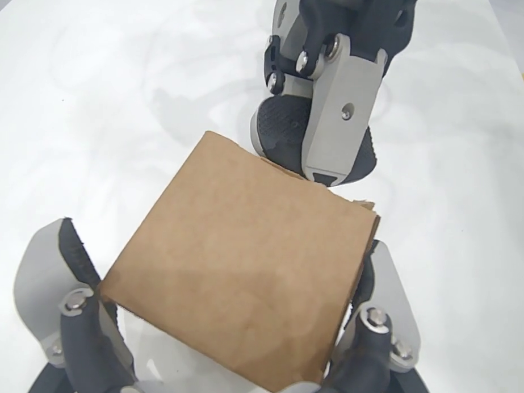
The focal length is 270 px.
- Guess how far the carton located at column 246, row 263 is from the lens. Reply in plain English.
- The depth of the carton located at column 246, row 263 is 0.101 m.
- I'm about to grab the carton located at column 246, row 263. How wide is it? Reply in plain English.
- The width of the carton located at column 246, row 263 is 0.083 m.
